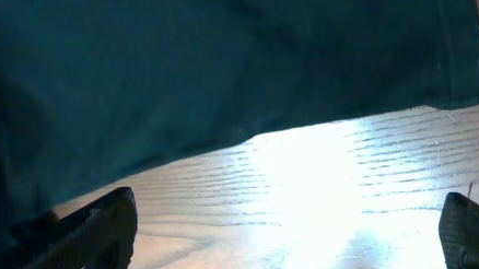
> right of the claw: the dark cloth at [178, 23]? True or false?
false
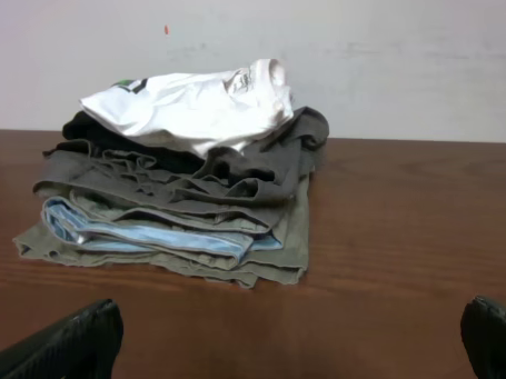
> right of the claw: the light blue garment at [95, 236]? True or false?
false
